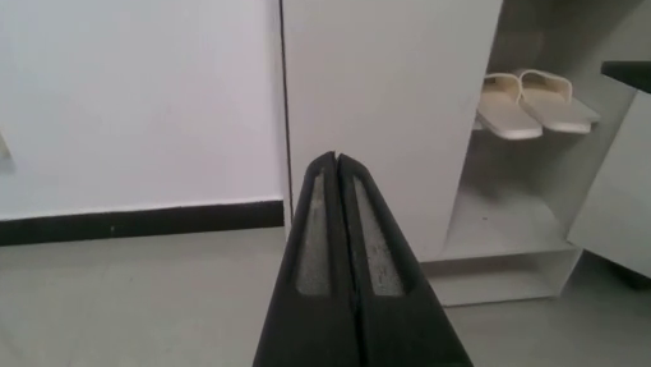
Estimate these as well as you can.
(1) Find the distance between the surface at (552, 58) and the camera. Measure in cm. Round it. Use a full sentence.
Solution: The range from the camera to the surface at (552, 58) is 62 cm.
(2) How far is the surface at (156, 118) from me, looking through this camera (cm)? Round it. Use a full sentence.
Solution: The surface at (156, 118) sits 64 cm from the camera.
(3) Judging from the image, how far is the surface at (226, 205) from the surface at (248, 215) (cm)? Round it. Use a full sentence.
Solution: Going straight from the surface at (226, 205) to the surface at (248, 215) covers 4 cm.
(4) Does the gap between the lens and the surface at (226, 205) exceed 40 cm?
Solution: yes
